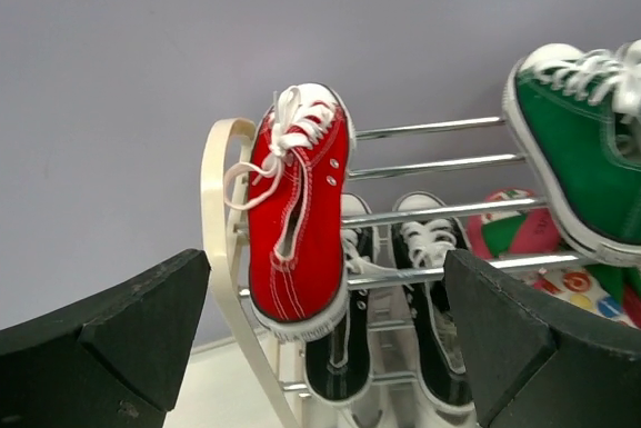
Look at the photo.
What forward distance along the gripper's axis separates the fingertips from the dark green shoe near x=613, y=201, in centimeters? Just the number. 9.3
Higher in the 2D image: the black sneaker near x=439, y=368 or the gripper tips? the gripper tips
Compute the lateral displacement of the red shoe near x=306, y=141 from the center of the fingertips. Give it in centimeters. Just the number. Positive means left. 1.7
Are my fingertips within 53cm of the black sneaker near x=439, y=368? yep
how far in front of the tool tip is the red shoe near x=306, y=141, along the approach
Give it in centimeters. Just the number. 13.3
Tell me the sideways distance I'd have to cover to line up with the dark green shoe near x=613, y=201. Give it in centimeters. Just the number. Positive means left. -17.8
